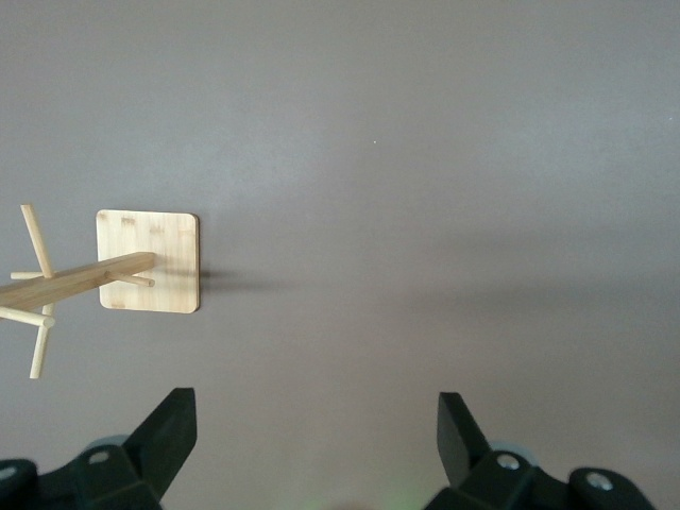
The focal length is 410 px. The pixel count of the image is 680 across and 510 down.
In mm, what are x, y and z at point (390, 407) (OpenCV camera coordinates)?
(78, 246, 682)

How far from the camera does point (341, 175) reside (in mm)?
631

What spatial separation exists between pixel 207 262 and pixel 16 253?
1.044ft

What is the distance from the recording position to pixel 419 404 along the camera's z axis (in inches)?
26.75

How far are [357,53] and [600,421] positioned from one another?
2.303 feet

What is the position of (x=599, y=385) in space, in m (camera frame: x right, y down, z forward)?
(0.417, 0.204, 0.664)

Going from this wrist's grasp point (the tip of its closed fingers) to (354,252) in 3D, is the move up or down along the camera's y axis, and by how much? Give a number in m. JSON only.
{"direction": "up", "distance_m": 0.074}

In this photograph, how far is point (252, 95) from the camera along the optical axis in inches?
24.34

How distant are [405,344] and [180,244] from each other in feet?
1.284

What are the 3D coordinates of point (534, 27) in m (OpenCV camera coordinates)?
(0.278, -0.337, 0.591)

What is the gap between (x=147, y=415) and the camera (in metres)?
0.701

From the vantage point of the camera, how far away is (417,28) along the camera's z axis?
59.7cm

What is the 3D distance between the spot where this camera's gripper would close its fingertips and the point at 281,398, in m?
0.558

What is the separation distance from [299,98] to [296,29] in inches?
3.87

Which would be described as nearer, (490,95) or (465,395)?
(490,95)

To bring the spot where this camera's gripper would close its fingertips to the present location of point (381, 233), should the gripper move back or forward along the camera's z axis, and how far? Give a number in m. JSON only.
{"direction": "forward", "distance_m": 0.477}

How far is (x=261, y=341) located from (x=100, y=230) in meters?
0.310

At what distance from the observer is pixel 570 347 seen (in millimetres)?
657

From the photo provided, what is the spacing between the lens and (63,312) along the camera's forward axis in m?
0.679

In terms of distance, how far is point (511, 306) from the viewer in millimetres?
651

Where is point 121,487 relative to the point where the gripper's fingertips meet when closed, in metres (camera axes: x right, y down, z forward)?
(-0.043, -0.008, -0.067)

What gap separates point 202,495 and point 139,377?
0.782ft

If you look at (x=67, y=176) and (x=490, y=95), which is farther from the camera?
(x=67, y=176)

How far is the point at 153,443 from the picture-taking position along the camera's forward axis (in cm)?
12.0

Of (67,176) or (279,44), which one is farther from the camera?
(67,176)
